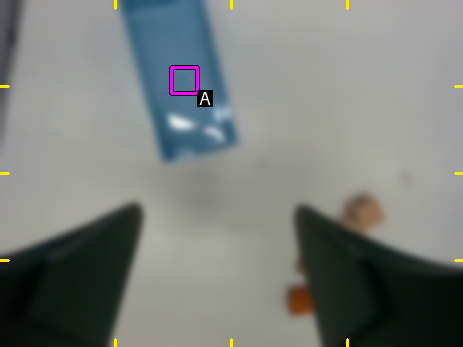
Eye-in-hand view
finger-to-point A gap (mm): 222
